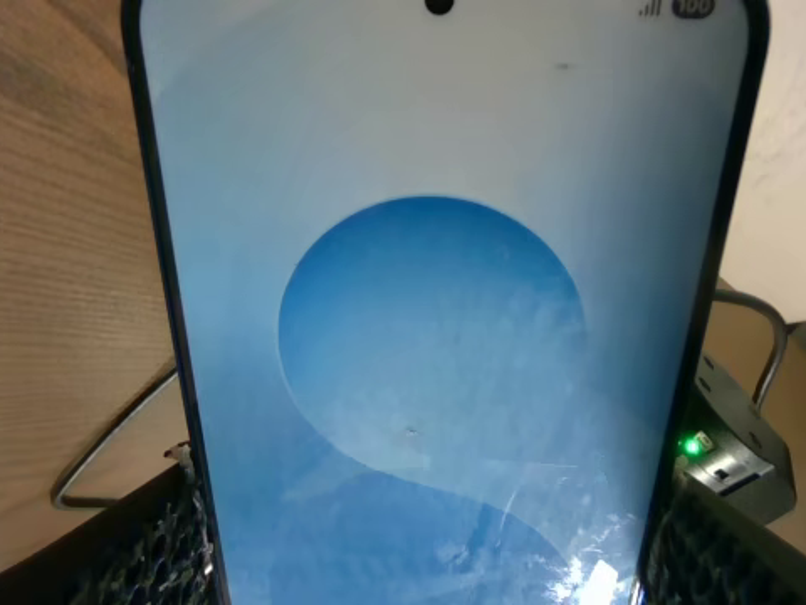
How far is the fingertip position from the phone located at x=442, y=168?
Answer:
The phone located at x=442, y=168 is 2.2 in away.
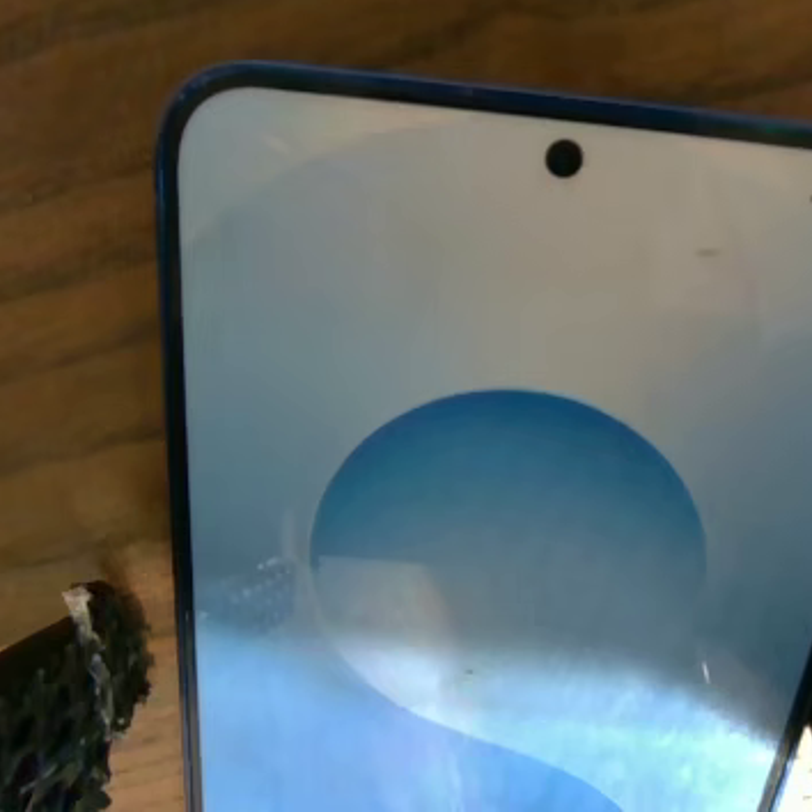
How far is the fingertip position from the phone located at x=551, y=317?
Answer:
The phone located at x=551, y=317 is 1.9 in away.
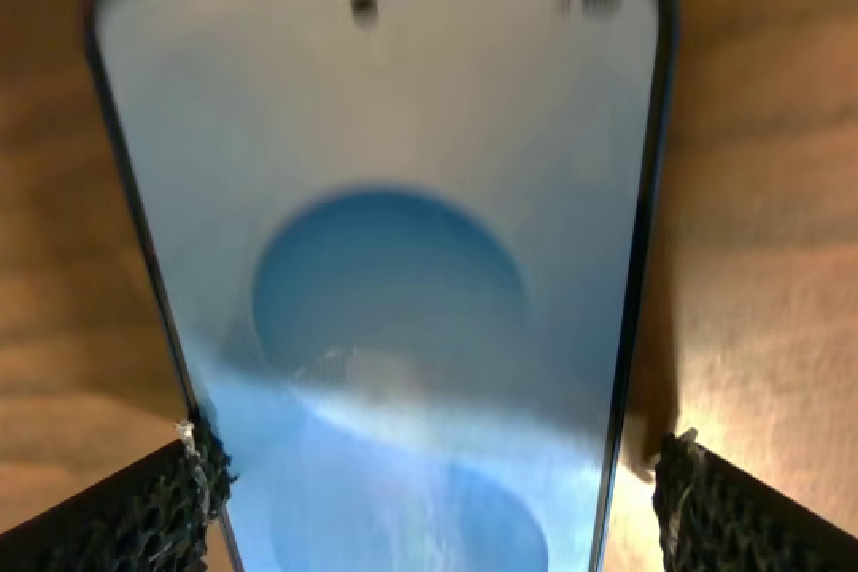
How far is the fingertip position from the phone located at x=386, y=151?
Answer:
The phone located at x=386, y=151 is 2.3 in away.
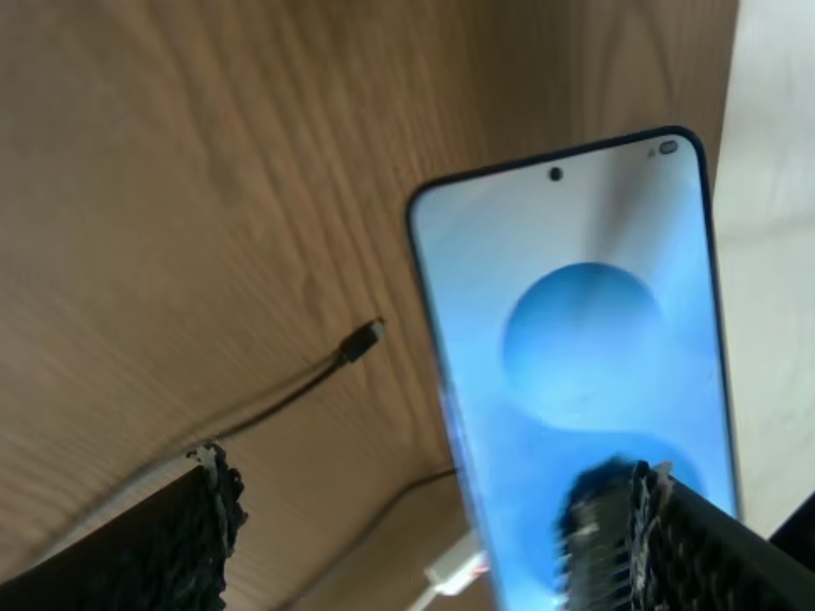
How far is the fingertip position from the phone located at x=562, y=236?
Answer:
The phone located at x=562, y=236 is 2.8 in away.
